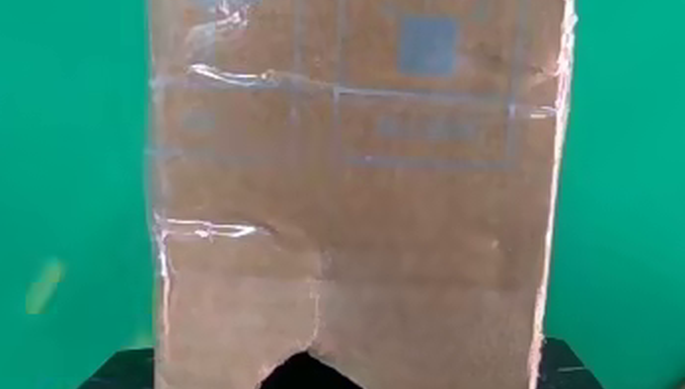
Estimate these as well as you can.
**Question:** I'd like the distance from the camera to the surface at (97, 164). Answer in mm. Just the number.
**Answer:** 468

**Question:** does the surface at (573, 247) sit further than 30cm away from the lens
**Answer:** Yes.

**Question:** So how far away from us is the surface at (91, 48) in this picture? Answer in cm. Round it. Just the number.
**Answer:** 47

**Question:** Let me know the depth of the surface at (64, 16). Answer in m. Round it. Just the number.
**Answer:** 0.47

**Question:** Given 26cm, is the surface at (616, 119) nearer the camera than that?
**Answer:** No.

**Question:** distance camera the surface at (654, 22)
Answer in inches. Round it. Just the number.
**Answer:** 18

